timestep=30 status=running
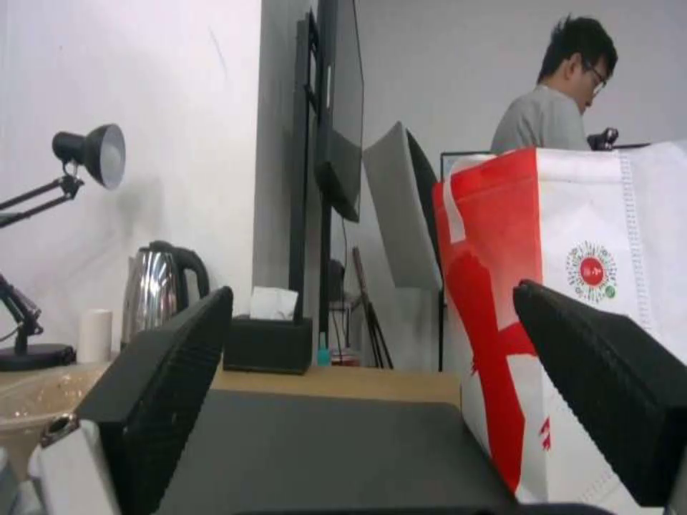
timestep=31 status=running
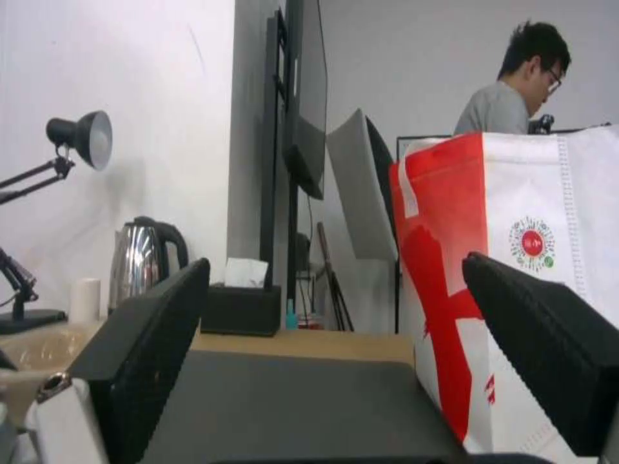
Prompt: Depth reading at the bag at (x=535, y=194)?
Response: 0.35 meters.

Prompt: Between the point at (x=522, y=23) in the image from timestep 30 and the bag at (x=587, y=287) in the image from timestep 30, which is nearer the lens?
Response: The bag at (x=587, y=287) in the image from timestep 30.

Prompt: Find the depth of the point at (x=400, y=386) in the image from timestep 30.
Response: 0.79 meters.

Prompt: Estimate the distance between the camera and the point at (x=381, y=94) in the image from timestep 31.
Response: 3.44 meters.

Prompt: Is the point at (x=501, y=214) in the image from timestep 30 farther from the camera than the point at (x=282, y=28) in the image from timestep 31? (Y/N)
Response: N.

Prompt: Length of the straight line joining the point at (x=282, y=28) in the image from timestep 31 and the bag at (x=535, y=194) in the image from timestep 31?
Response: 1.03 meters.

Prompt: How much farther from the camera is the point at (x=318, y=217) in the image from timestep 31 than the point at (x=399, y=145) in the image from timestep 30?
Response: 1.84 meters.

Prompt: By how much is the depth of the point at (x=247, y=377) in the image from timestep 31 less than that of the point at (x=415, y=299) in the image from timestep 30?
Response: 2.95 meters.

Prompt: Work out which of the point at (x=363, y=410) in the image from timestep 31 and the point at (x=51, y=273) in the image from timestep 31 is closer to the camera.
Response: The point at (x=363, y=410) in the image from timestep 31.

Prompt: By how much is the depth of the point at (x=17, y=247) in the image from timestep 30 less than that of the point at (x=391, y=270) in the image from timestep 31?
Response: 2.43 meters.

